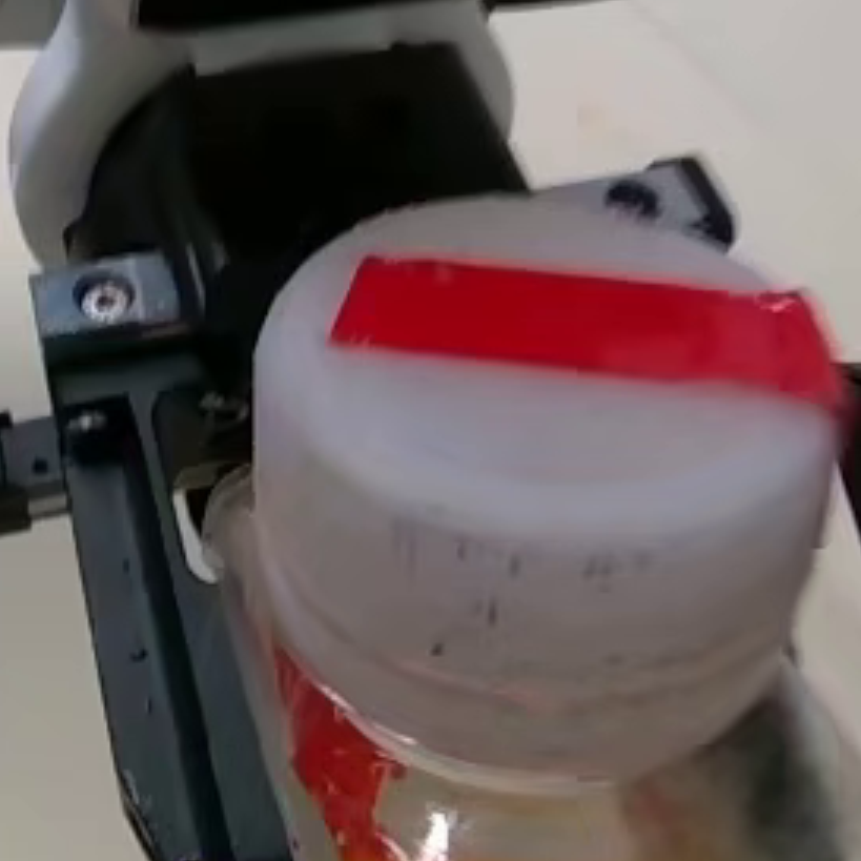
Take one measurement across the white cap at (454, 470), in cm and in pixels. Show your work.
Real size ≈ 3.9 cm
Edges: (257, 431), (813, 543)
Size in the image = √((813 − 257)² + (543 − 431)²) = 567 px
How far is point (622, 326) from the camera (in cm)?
8.9
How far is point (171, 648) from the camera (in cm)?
10.8
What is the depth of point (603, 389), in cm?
8.6
